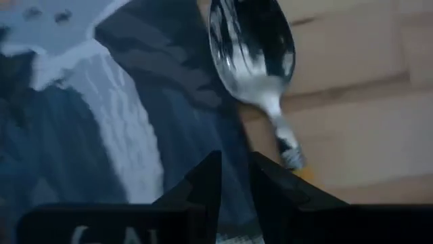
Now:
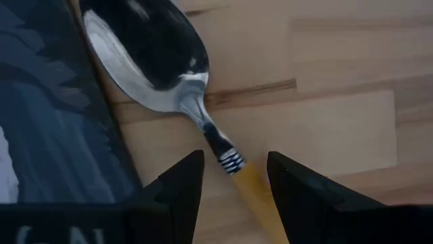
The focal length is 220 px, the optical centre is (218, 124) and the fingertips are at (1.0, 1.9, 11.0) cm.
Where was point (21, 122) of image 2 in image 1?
[167, 121]
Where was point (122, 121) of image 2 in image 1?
[245, 119]
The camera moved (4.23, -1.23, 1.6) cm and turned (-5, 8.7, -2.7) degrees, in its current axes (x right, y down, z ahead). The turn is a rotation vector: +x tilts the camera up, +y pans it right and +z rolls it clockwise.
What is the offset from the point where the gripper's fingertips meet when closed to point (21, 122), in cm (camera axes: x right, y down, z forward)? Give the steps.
Match in image 1: (167, 121)
Lens distortion: small
With the camera's turn undone = (167, 121) rotated by (5, -8.7, 2.7) degrees = (130, 98)
Shift in x = 130 - 21 = 109 px
Pixels from centre = 130 - 218 = -88 px
Depth = (focal length × move right - pixels from centre × move ahead) / shift = (220 × 4.23 - (-88) × 1.6) / 109 = (930.6 - (-140.8)) / 109 = 1071.4 / 109 = 9.8 cm
Right of the camera = (x - centre x) × depth / focal length = (21 - 218) × 9.8 / 220 = -8.8 cm
Down from the camera = (y - centre y) × depth / focal length = (122 - 124) × 9.8 / 220 = -0.1 cm
From the fingertips = (right, down, depth) - fingertips = (-8.8, -0.1, 9.8) - (1.0, 1.9, 11.0) = (-9.8, -2.0, -1.2) cm
Would closing now pinch that exact spot? no
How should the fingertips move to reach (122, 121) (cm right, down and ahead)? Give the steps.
Match in image 1: (245, 119)
Lens distortion: small
With the camera's turn undone = (245, 119) rotated by (5, -8.7, 2.7) degrees = (212, 100)
Shift in x = 212 - 122 = 90 px
Pixels from centre = 212 - 218 = -6 px
Depth = (focal length × move right - pixels from centre × move ahead) / shift = (220 × 4.23 - (-6) × 1.6) / 90 = (930.6 - (-9.6)) / 90 = 940.2 / 90 = 10.4 cm
Right of the camera = (x - centre x) × depth / focal length = (122 - 218) × 10.4 / 220 = -4.5 cm
Down from the camera = (y - centre y) × depth / focal length = (121 - 124) × 10.4 / 220 = -0.1 cm
From the fingertips = (right, down, depth) - fingertips = (-4.5, -0.1, 10.4) - (1.0, 1.9, 11.0) = (-5.5, -2.0, -0.6) cm
Would closing now pinch that exact spot? no
